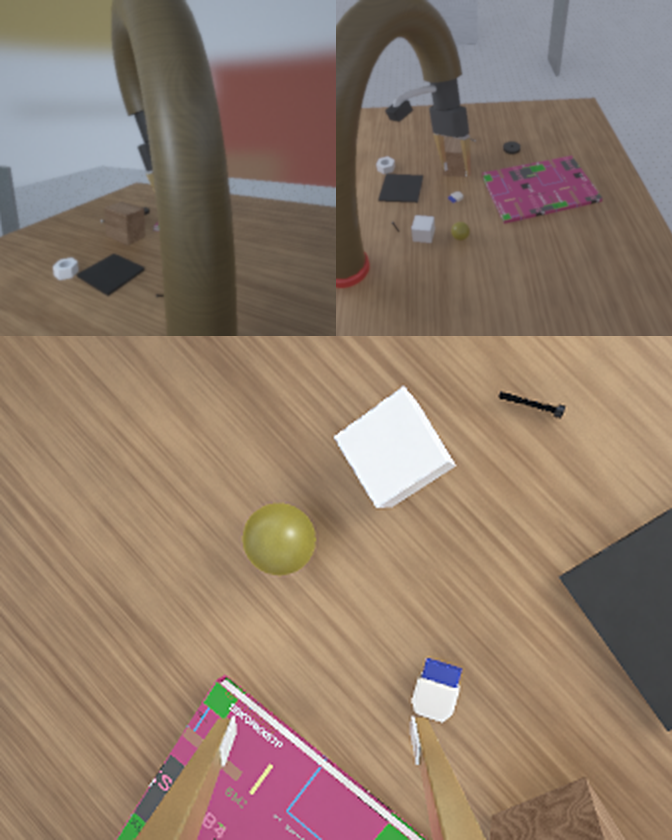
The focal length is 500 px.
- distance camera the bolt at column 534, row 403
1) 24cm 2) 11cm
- 1)
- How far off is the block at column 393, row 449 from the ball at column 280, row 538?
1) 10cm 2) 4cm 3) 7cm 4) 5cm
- 3)
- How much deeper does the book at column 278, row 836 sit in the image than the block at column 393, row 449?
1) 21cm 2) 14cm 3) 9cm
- 3)
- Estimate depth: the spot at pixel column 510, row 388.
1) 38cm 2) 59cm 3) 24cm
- 3)
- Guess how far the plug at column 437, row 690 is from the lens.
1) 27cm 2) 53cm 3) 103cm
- 1)
